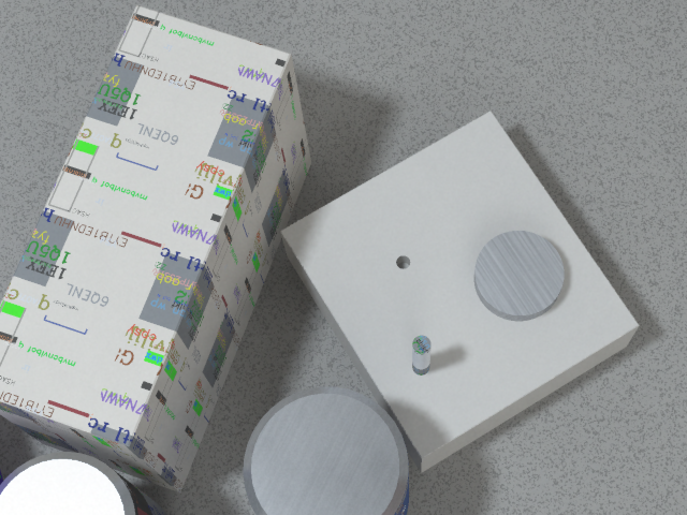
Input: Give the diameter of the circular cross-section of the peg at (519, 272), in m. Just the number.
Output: 0.045
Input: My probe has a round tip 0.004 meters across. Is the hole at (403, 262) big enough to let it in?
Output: yes
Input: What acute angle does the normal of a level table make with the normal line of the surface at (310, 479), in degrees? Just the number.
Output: 0
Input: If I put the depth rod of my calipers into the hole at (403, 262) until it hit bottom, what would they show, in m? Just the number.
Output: 0.012
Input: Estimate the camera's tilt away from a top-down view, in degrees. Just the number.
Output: 18
